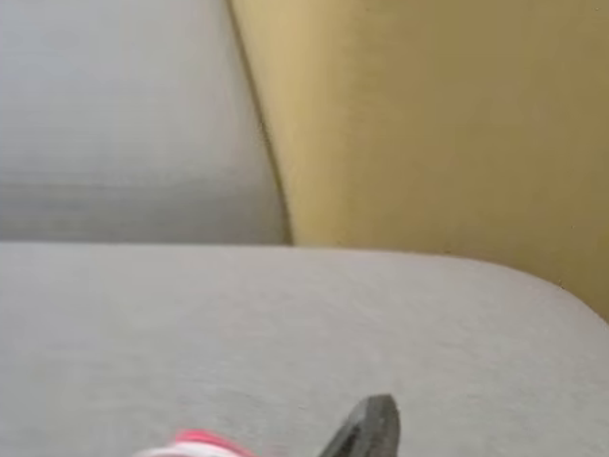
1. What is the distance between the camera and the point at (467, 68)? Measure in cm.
44.8 cm.
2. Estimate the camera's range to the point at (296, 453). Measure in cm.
25.2 cm.
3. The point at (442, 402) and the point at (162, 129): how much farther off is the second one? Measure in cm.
30.4 cm.
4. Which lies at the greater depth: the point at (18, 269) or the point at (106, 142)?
The point at (106, 142).
